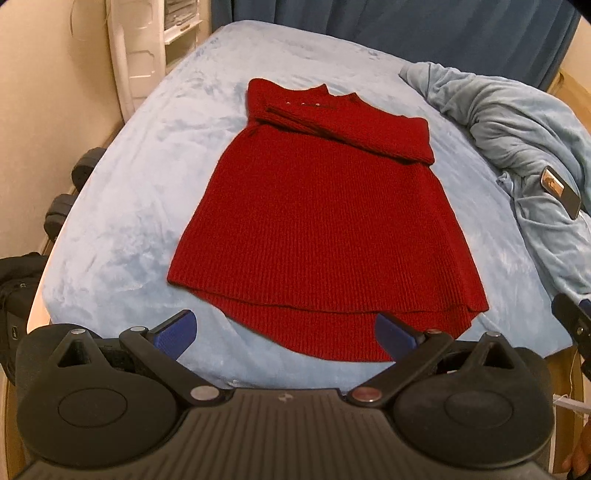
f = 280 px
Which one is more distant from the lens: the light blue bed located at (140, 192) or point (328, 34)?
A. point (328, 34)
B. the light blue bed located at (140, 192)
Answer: A. point (328, 34)
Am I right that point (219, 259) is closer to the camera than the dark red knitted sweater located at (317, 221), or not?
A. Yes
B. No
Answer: A. Yes
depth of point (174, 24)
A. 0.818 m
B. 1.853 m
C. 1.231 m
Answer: A. 0.818 m
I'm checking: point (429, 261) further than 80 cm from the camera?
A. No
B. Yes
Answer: A. No
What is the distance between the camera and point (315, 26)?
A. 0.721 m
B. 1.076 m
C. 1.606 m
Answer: B. 1.076 m
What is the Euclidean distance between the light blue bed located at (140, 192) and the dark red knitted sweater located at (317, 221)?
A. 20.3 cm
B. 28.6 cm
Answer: B. 28.6 cm
